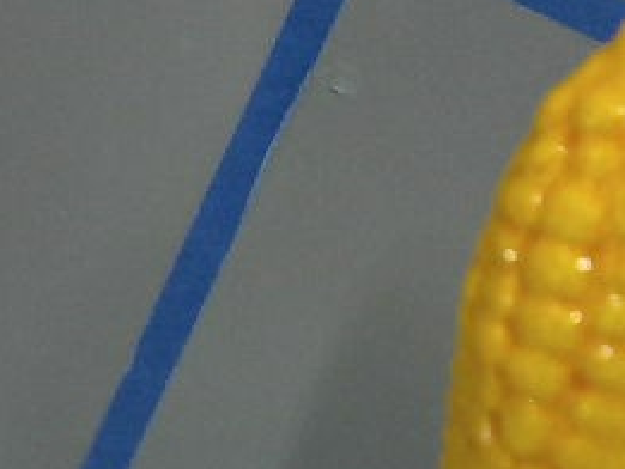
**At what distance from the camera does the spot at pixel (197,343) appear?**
Close to 0.253 m.

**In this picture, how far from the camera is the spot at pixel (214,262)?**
Somewhere near 0.249 m.

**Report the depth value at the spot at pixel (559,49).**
I'd say 0.225 m.

